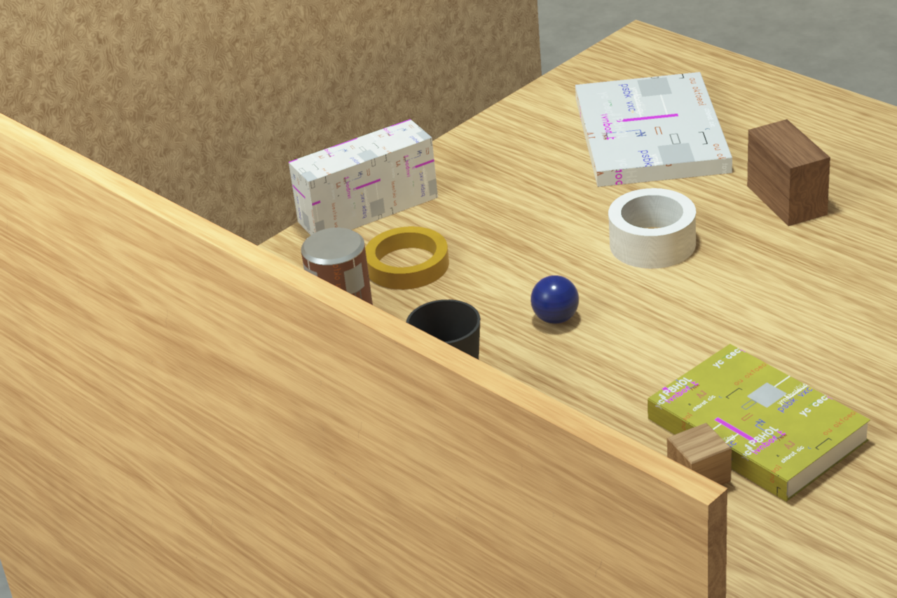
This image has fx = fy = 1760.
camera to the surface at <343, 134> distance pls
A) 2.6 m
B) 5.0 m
A
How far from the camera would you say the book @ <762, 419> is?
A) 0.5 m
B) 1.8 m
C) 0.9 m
B
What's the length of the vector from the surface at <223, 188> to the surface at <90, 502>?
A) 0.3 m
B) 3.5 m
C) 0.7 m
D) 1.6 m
C
